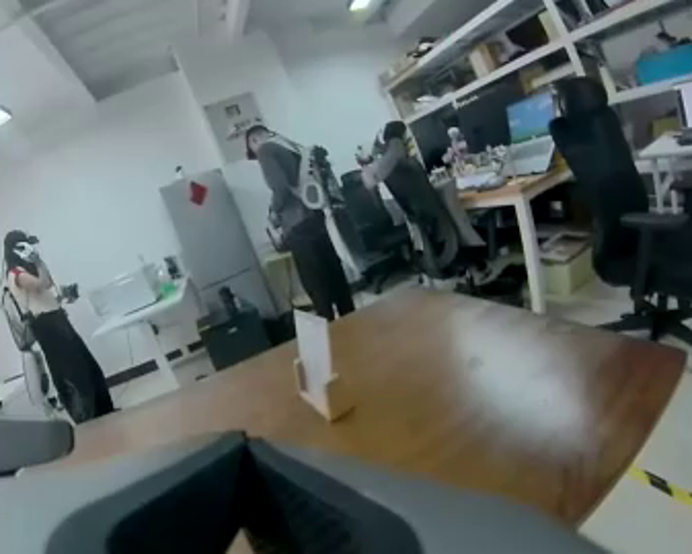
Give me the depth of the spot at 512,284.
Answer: Maybe 5.7 ft.
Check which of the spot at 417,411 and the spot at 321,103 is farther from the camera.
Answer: The spot at 321,103 lies farther out.
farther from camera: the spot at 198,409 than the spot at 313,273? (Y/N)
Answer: N
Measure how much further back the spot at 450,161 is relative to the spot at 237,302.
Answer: Looks like 1.3 ft.
